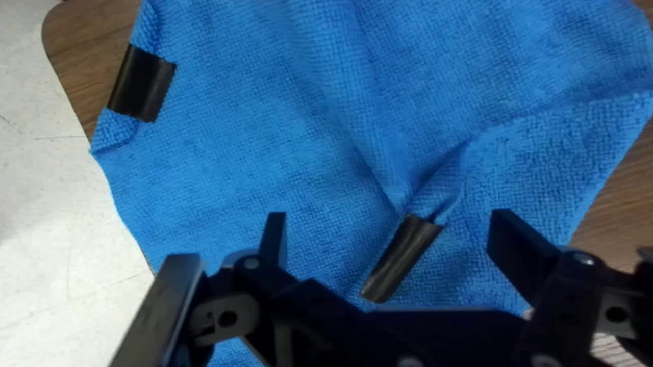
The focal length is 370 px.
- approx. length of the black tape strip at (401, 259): 2 inches.
